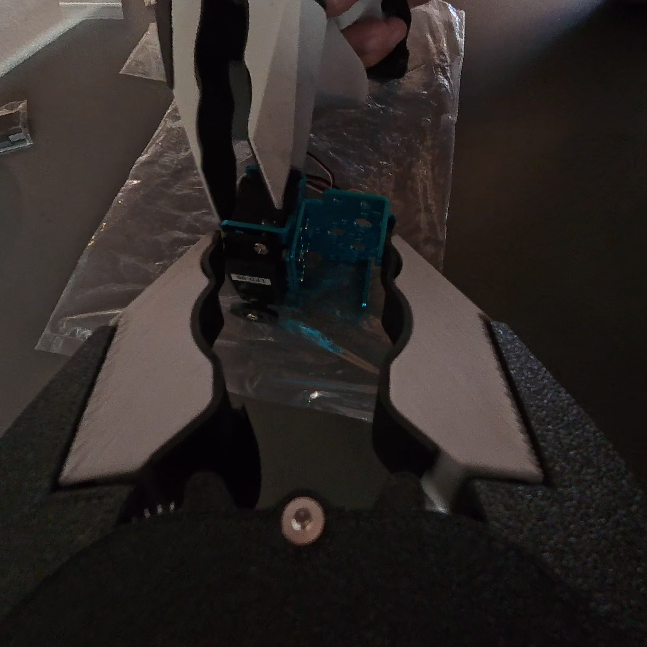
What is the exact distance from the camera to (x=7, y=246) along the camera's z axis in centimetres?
18.6

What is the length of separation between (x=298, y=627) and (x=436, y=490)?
34 mm

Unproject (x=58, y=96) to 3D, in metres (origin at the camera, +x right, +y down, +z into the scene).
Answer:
(-0.170, -0.145, 0.219)

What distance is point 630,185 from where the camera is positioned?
212mm

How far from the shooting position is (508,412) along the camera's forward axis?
75 mm

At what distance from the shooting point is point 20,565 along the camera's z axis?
54 millimetres

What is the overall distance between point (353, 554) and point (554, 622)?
2.3cm

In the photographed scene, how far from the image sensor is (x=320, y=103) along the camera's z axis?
0.436ft

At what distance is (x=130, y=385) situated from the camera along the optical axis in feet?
0.249

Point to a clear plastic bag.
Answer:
(395, 136)

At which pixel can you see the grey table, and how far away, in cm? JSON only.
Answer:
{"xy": [593, 161], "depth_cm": 21.6}

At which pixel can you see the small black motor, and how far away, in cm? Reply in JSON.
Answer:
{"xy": [252, 260], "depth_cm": 13.3}

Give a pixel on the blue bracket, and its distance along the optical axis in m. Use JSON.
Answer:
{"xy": [338, 235], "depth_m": 0.165}

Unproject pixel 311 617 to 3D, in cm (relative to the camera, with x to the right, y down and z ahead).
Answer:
(-0.2, 3.2, 4.8)

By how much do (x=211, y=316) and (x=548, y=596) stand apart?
0.083m

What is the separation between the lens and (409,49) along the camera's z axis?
0.241m

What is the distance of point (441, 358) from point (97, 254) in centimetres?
17.8

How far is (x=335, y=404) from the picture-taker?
0.169 meters
